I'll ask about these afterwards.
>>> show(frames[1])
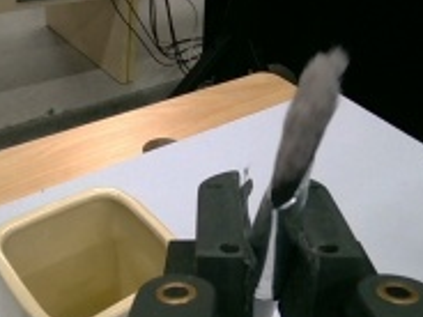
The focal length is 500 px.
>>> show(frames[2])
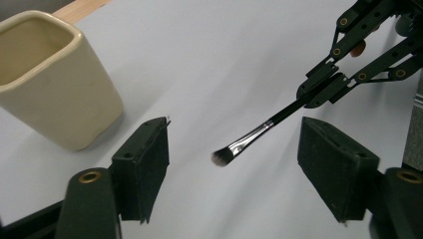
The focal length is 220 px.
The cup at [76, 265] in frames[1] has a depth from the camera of 11.5 inches.
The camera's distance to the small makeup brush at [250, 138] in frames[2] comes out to 6.1 inches.
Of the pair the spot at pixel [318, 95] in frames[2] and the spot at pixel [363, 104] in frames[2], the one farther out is the spot at pixel [363, 104] in frames[2].
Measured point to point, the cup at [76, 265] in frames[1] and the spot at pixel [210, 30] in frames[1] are 55.6 inches apart.
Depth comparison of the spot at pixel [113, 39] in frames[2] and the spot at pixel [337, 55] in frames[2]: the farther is the spot at pixel [113, 39] in frames[2].
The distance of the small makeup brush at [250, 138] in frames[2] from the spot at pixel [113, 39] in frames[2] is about 11.6 inches.
